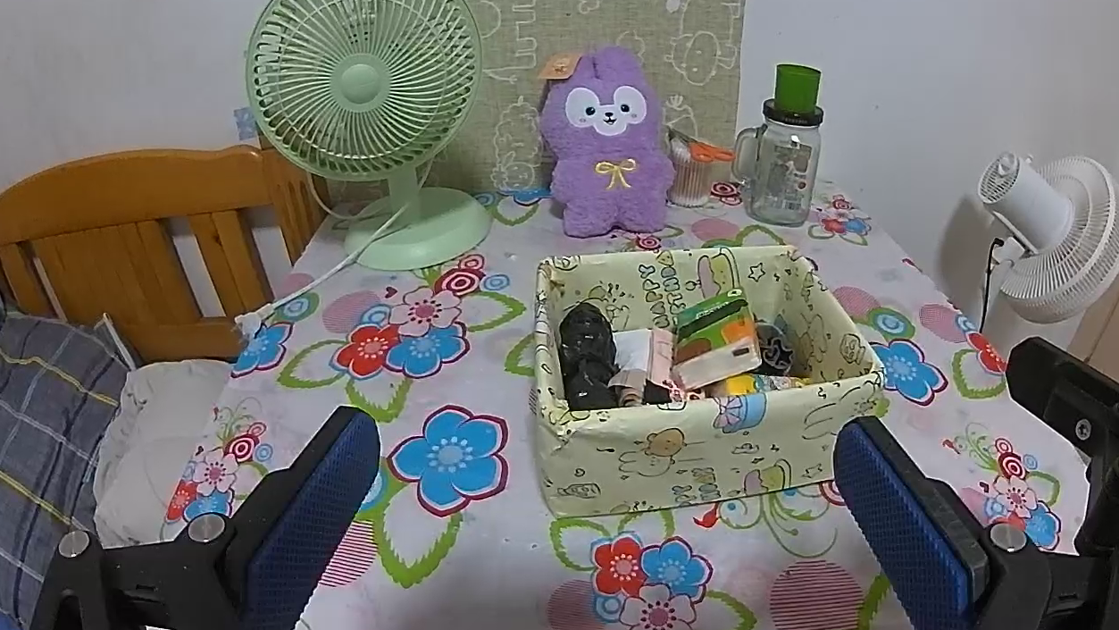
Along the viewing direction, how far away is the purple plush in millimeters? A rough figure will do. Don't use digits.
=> five hundred ninety-one millimetres
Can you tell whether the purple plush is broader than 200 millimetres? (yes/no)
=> no
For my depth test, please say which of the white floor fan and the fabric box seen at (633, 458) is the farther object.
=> the white floor fan
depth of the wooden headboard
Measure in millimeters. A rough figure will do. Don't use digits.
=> six hundred fifty-three millimetres
